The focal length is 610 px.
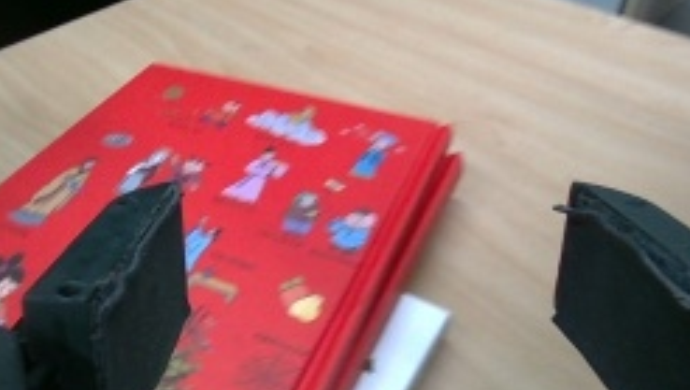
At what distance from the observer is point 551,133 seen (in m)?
0.344

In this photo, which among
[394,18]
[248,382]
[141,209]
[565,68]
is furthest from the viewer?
[394,18]

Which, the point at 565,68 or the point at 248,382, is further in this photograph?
the point at 565,68

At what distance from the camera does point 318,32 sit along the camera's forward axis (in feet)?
1.409

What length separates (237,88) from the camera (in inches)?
12.49

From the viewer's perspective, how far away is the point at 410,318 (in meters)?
0.233

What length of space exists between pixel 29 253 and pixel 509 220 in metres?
0.210

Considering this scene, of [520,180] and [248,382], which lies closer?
[248,382]

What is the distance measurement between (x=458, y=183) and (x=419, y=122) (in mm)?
43

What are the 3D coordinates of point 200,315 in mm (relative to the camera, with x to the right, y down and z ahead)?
(-50, 41, 208)

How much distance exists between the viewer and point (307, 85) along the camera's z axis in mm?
379

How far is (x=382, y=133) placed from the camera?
0.285 meters

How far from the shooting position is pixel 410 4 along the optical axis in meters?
0.460

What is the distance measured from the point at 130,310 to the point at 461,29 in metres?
0.396

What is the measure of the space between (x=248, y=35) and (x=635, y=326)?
1.267 feet

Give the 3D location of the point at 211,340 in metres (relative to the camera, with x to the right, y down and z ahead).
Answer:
(-0.044, 0.048, 0.200)

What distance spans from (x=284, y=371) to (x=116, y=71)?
27.7 cm

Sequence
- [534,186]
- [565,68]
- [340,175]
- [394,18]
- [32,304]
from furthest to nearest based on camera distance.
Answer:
1. [394,18]
2. [565,68]
3. [534,186]
4. [340,175]
5. [32,304]

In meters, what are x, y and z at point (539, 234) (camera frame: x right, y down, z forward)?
(0.090, 0.018, 0.287)

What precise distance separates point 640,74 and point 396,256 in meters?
0.244

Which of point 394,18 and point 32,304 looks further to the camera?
point 394,18

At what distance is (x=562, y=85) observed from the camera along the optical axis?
379 millimetres

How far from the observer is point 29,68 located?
15.62 inches
